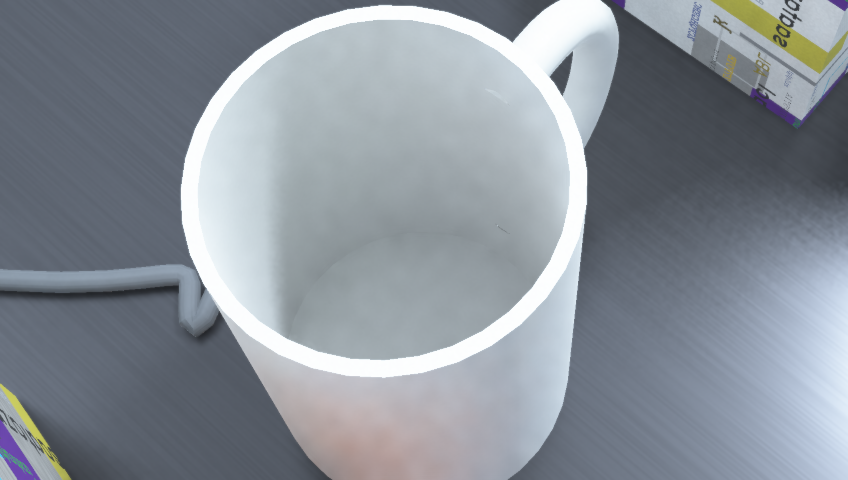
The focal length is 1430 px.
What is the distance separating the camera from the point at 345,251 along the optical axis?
0.361 m

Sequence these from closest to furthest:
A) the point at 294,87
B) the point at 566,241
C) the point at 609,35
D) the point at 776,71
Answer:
the point at 566,241, the point at 294,87, the point at 609,35, the point at 776,71

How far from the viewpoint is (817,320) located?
35.3cm

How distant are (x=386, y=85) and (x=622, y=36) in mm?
115

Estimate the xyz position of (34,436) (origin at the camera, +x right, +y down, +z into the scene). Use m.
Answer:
(-0.093, 0.047, 0.340)

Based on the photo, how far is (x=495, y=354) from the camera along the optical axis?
0.248 metres

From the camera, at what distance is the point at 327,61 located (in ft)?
0.913

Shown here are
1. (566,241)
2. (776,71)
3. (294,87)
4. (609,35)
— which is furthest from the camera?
(776,71)

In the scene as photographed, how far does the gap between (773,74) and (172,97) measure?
159mm

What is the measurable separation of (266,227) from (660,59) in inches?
5.12

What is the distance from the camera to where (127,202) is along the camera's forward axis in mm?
377

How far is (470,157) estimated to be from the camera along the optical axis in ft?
1.037

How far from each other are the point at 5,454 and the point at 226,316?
0.064 m

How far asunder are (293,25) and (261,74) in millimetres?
130

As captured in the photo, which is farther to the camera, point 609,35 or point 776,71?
point 776,71

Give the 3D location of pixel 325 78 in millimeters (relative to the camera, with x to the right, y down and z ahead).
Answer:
(-20, -32, 283)

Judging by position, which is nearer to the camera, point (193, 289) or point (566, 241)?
point (566, 241)

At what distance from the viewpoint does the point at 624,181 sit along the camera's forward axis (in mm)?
370

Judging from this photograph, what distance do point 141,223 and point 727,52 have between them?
0.521 ft

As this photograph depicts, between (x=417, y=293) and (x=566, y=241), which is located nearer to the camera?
(x=566, y=241)

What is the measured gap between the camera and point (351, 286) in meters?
0.360

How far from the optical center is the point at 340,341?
35.5 cm

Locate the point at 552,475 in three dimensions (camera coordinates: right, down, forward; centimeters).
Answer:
(3.1, 5.7, 34.3)
